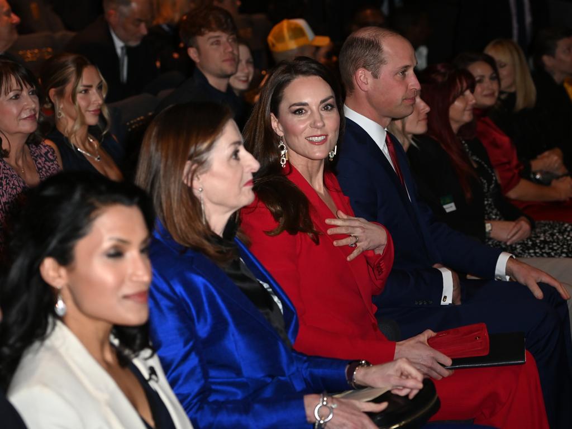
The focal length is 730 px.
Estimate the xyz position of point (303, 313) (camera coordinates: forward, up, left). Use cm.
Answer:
(212, -29, -5)

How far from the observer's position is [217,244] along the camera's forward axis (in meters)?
1.82

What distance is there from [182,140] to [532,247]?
2.35 metres

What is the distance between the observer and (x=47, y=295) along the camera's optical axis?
1.44m

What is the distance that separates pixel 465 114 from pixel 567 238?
2.66 feet

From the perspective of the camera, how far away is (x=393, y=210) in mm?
2768

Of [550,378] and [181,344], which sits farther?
[550,378]

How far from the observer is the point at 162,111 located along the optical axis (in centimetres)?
184

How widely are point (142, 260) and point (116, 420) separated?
0.32 metres

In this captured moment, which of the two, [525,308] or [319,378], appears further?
[525,308]

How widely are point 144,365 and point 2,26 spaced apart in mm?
3394

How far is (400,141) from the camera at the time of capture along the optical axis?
3.45m

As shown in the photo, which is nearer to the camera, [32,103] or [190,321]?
[190,321]

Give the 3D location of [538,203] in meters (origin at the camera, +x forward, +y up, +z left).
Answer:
(4.27, 0.06, -1.48)

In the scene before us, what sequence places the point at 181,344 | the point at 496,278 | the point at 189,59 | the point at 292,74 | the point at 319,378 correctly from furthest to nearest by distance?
the point at 189,59
the point at 496,278
the point at 292,74
the point at 319,378
the point at 181,344

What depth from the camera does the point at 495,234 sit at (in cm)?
363

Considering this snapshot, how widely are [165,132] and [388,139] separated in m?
1.45

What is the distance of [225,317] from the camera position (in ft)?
5.79

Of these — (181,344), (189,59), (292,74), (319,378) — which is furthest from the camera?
(189,59)

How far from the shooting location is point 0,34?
4.33 meters

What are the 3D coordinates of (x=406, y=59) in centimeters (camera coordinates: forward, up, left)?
(294, 63, -49)

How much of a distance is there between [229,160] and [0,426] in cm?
83

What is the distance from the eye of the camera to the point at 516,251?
3.57 metres
